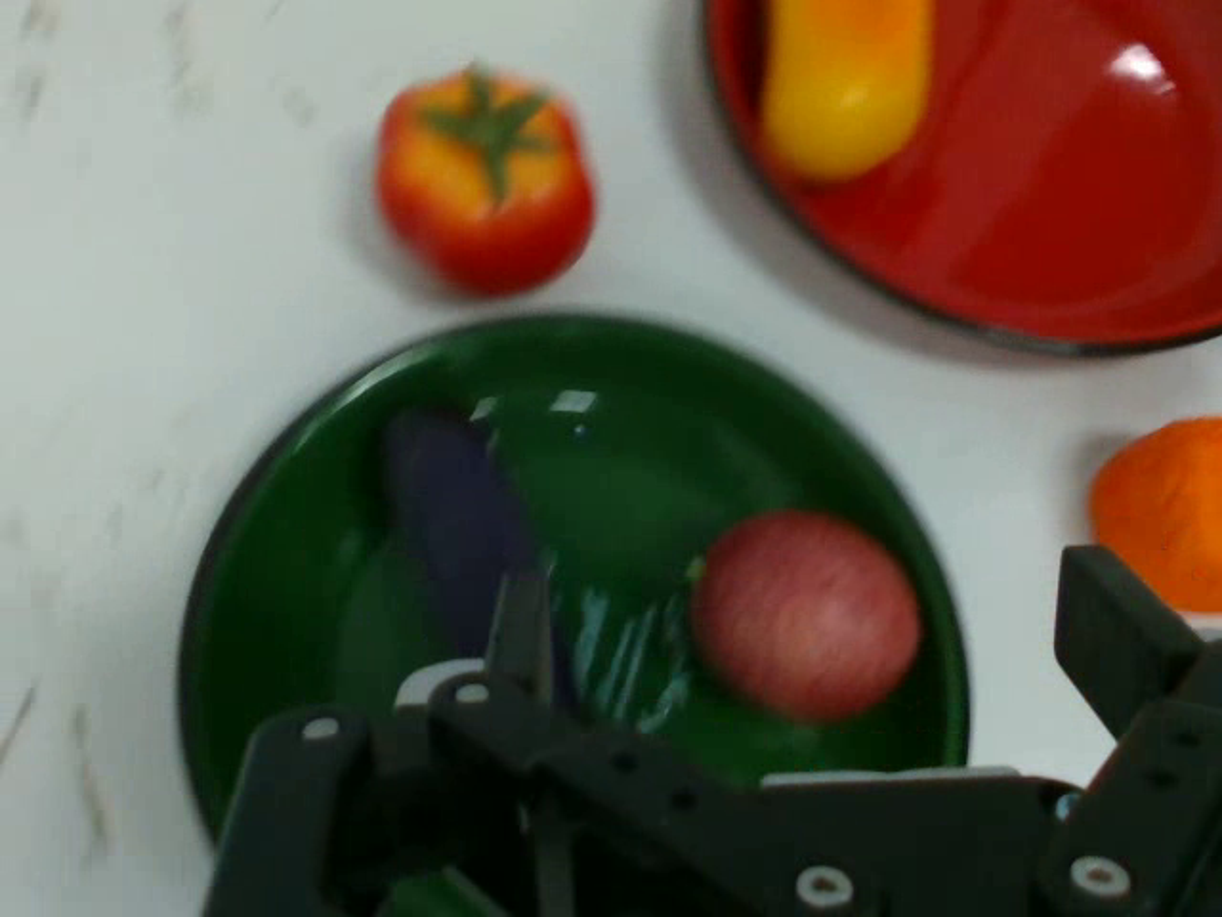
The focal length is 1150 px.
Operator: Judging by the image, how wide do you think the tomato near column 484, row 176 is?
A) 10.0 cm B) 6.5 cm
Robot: B) 6.5 cm
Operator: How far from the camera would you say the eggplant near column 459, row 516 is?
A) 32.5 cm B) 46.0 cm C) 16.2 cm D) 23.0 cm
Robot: A) 32.5 cm
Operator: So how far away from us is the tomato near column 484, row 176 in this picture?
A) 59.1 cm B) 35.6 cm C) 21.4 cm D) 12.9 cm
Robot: B) 35.6 cm
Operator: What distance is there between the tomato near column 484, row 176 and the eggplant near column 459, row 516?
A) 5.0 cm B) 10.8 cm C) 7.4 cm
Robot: B) 10.8 cm
